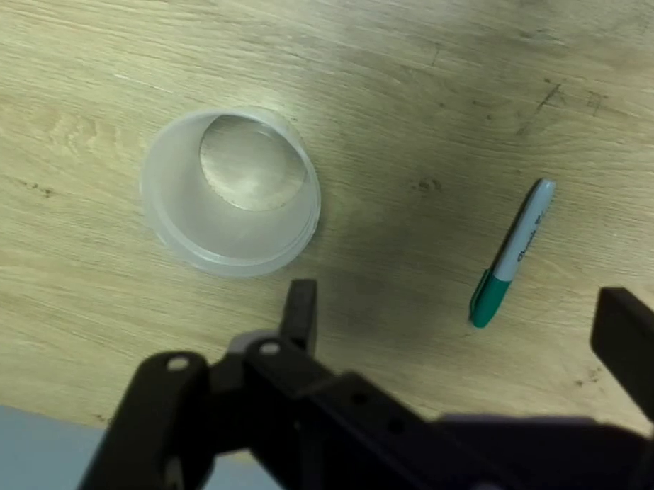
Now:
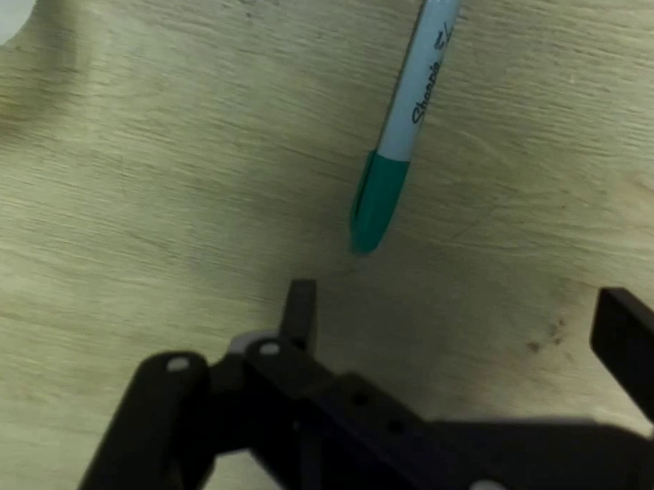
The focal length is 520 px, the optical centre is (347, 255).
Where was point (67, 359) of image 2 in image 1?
hidden
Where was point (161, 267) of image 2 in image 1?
[347, 328]
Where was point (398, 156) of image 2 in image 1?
[506, 278]
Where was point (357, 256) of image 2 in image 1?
[471, 327]
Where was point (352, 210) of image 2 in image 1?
[471, 302]
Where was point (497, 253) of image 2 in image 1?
[560, 328]
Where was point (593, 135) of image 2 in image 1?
[626, 264]
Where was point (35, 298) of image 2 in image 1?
hidden
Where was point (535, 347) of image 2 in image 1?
[579, 383]
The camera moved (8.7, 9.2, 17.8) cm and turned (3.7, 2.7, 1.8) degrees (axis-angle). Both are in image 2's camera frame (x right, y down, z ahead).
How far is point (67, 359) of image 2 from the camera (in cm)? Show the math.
Same point in image 1: hidden, so can't triangulate
Depth by eye ≈ 32.5 cm
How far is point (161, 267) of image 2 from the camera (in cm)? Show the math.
Same point in image 1: (347, 328)
Lens distortion: small
Without the rotation = (347, 328) rotated by (-3.7, -2.7, -1.8) degrees = (325, 363)
Parallax in x = 325 - 161 = 164 px
Pixels from centre = 325 - 347 = -22 px
Depth = (focal length · move right - pixels from centre · move ahead) / parallax = (520 · 8.7 - (-22) · 17.8) / 164 = (4524 - (-391.6)) / 164 = 4915.6 / 164 = 30.0 cm
